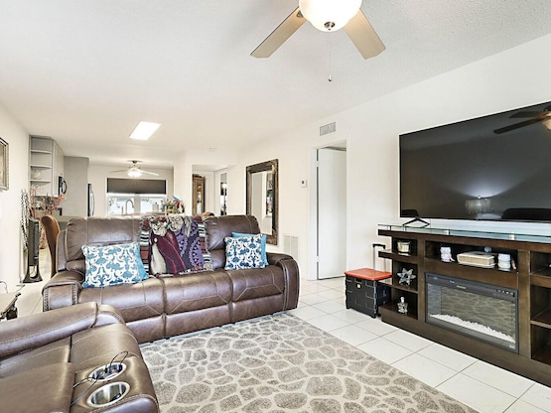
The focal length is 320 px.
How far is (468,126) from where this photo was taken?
8.77 feet

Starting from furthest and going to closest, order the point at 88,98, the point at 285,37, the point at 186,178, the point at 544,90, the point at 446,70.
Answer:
the point at 186,178 > the point at 88,98 > the point at 446,70 > the point at 544,90 > the point at 285,37

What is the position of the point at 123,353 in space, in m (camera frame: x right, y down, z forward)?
(-0.72, 0.70, 1.55)

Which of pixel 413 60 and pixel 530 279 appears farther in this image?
pixel 413 60

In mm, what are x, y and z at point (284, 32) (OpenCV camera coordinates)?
(55, -1027, 1863)

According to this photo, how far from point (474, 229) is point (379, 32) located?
75.9 inches

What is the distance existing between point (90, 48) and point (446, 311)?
3.78 metres

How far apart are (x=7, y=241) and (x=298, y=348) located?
14.5 ft

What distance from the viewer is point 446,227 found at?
10.2 ft

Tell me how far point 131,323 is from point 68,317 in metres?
0.97

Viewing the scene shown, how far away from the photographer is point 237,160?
7.66 m

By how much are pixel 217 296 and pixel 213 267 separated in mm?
529

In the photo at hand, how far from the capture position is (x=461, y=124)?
2731mm

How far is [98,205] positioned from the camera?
35.3ft

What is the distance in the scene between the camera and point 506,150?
2.41 meters

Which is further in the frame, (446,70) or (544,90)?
(446,70)

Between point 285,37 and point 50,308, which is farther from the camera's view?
point 50,308

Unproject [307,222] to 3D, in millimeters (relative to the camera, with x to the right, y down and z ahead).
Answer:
(527, 267, 5187)

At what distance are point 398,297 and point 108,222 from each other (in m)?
3.17

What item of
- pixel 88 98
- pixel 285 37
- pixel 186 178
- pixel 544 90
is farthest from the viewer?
pixel 186 178

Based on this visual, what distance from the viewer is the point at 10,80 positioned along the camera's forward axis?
11.0ft

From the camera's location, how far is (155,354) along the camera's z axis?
8.86ft

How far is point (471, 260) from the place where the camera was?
252 centimetres
